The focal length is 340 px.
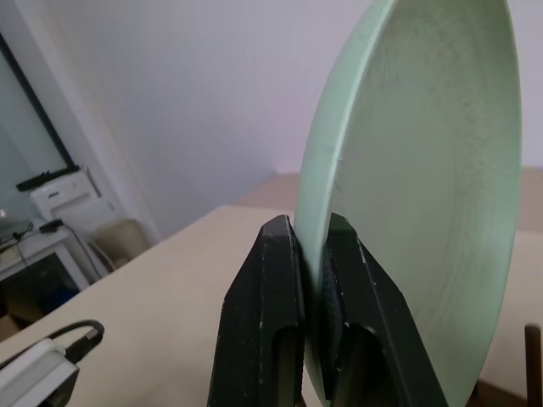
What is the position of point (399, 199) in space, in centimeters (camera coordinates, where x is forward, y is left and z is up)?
(13.7, -5.4, 0.1)

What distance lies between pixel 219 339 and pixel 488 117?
17.9cm

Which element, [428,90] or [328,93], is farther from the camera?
[428,90]

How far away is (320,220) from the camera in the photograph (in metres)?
0.070

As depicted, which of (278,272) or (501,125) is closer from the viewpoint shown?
(278,272)

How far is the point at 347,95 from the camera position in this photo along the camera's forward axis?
2.73 inches

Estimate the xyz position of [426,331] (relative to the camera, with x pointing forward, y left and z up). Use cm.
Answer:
(15.7, -7.6, -6.1)

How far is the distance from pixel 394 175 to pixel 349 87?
0.230 ft

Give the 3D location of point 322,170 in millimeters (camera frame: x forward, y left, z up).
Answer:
(70, -12, 7)

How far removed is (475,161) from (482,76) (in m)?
0.044

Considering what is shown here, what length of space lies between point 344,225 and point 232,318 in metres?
0.033

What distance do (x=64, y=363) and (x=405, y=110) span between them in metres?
0.205

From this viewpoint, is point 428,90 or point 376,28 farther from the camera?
point 428,90

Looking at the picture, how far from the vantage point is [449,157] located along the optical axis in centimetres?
16.6

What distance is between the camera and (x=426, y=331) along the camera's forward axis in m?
0.157

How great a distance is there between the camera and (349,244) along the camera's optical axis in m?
0.071

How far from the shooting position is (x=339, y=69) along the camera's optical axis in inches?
3.01

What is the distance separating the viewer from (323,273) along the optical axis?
6.8cm

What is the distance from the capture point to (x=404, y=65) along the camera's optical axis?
4.80 inches

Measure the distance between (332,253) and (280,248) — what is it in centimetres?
1.1

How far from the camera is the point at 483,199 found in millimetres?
184
